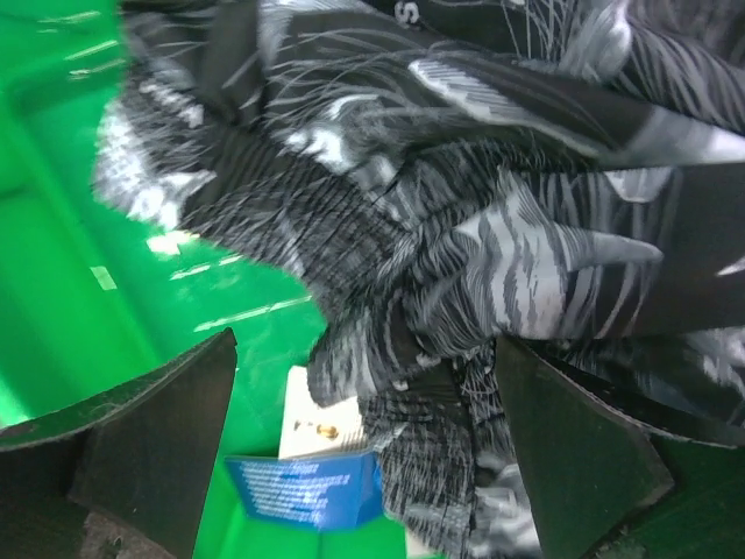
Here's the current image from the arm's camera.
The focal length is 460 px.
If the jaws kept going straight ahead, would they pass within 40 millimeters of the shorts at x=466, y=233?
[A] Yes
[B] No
B
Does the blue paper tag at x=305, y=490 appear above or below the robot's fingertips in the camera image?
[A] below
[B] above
A
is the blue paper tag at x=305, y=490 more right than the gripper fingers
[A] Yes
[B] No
B
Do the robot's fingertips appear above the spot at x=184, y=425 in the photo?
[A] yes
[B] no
A
